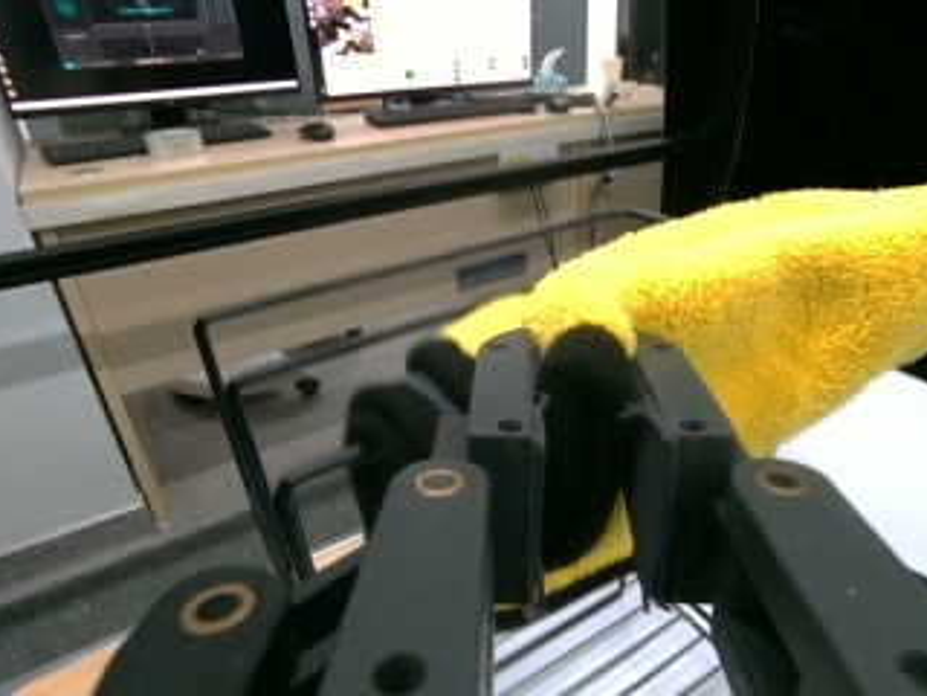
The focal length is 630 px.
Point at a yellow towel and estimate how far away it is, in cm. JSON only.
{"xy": [806, 285], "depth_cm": 11.6}
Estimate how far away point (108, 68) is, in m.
1.335
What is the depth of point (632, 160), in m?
1.324
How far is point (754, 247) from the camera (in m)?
0.115
